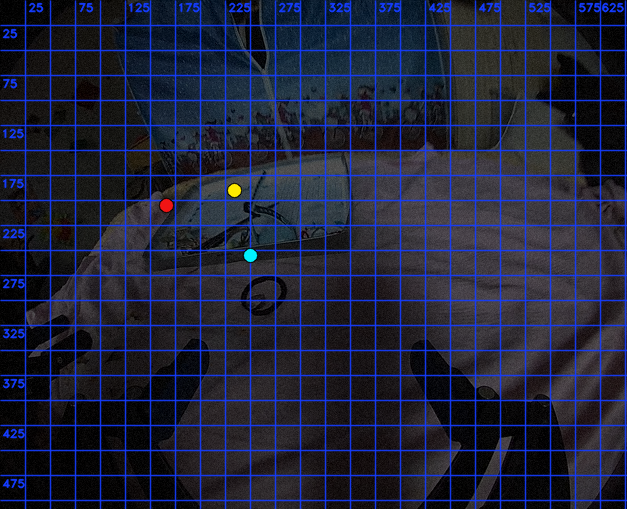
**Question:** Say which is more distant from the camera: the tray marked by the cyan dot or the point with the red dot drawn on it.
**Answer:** the point with the red dot drawn on it

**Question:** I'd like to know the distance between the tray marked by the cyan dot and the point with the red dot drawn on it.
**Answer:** 30.6 centimetres

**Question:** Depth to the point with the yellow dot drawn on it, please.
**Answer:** 46.9 centimetres

